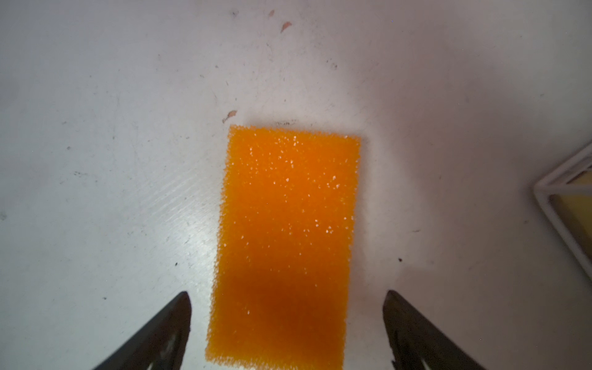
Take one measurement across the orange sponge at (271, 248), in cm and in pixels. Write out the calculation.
Physical span ≈ 7.8 cm
Opposite edges: (218, 244), (350, 256)
Apparent span = √((350 − 218)² + (256 − 244)²) = 133 px
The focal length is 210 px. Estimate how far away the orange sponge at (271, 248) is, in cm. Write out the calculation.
Distance = focal length × physical span ÷ apparent span = 210 × 7.8 ÷ 133 = 12.3 cm
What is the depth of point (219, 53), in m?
0.134
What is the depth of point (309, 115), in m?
0.127
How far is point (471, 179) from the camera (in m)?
0.119
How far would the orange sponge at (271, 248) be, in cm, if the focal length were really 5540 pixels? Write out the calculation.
Distance = focal length × physical span ÷ apparent span = 5540 × 7.8 ÷ 133 = 324.9 cm
